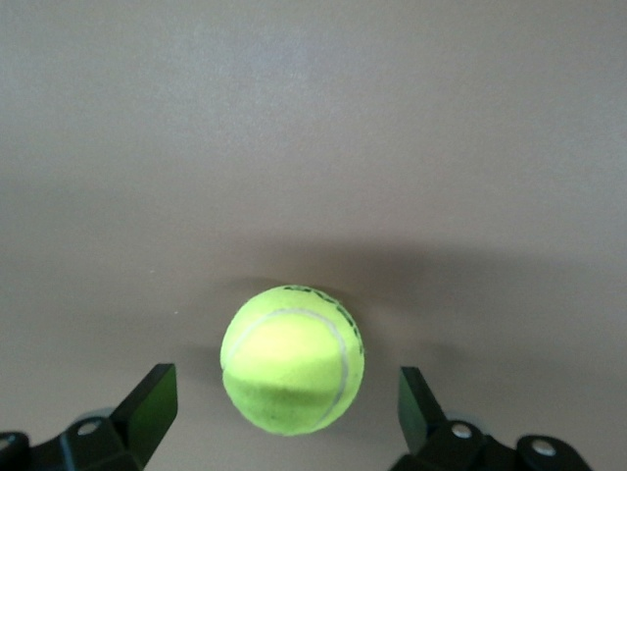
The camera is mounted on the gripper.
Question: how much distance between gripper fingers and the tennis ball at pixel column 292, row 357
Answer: 0.9 cm.

